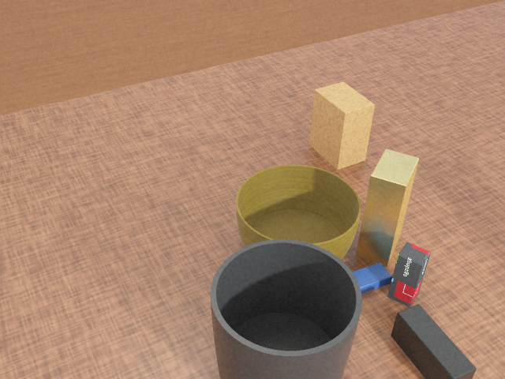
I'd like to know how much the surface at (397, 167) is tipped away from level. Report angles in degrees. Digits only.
0

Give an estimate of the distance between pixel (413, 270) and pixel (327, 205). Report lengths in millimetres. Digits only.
136

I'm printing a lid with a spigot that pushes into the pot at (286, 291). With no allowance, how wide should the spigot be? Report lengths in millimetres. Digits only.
105

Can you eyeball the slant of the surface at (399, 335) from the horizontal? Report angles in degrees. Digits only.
90

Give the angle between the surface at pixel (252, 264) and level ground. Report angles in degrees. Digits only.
89

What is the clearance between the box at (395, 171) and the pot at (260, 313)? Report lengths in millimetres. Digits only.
96

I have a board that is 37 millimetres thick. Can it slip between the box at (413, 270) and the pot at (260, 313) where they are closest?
yes

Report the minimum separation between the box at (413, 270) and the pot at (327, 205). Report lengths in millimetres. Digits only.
47

